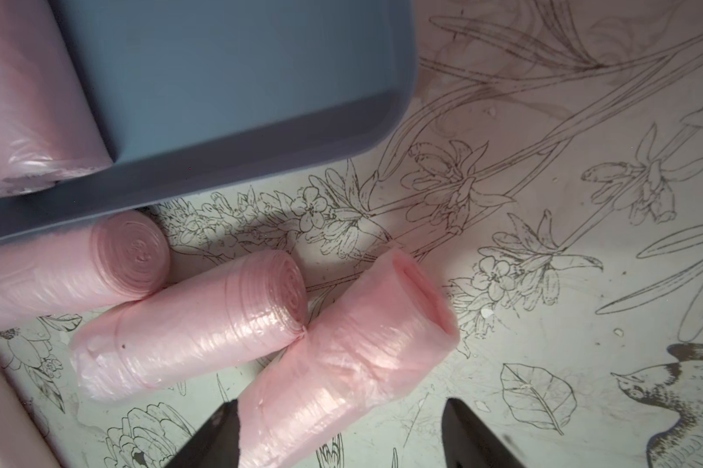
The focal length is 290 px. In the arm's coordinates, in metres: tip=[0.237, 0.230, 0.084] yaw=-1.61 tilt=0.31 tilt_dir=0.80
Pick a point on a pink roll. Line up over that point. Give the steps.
Pink roll: at (375, 342)
Where the gripper would land: (360, 364)
Gap right in the picture ≈ 0.006 m
Gap up in the picture ≈ 0.009 m
Picture right, in the arm's axes = (cos(yaw), sin(yaw)) = (cos(-1.61), sin(-1.61)) = (-0.039, -0.999)
Picture up, in the arm's axes = (-sin(yaw), cos(yaw)) = (0.999, -0.039)
Move = gap right × picture right + gap up × picture up = 0.006 × (-0.039, -0.999) + 0.009 × (0.999, -0.039) = (0.009, -0.006) m
Target = tip + move = (0.237, 0.230) + (0.009, -0.006) = (0.246, 0.224) m
Length of the move = √(0.009² + (-0.006)²) = 0.011 m
Lined up before moving (within 0.02 m)? 0.011 < 0.02, so yes
